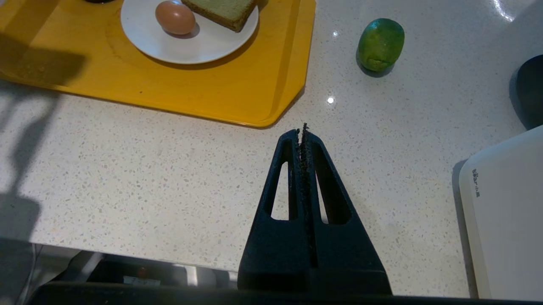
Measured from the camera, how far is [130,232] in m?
0.28

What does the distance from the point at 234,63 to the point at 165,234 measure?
226mm

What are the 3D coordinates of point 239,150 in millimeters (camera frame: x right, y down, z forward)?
(-37, -4, 314)

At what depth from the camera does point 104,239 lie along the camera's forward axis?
10.80 inches

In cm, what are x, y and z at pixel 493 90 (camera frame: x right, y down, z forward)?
(28.7, -8.3, 34.9)

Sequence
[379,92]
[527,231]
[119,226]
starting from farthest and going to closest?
[379,92] → [119,226] → [527,231]

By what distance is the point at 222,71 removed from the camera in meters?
0.35

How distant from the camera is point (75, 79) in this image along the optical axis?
1.136 feet

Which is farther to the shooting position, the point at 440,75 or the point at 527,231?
the point at 440,75

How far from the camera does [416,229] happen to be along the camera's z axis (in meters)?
0.28

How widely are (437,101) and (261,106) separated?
220 mm

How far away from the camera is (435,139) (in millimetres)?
321

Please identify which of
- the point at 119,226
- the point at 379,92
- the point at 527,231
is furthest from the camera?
the point at 379,92

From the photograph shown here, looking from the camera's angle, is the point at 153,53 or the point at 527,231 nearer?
the point at 527,231

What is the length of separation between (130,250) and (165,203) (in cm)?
5.5

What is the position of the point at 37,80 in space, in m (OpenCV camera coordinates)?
(-0.296, -0.093, 0.342)

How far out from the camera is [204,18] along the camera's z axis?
374 millimetres

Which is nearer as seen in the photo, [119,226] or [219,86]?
[119,226]

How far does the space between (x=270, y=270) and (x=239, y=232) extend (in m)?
0.22

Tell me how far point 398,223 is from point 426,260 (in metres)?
0.04

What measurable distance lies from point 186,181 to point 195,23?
8.39 inches

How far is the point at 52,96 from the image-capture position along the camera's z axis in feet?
1.10

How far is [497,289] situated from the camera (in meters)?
0.24
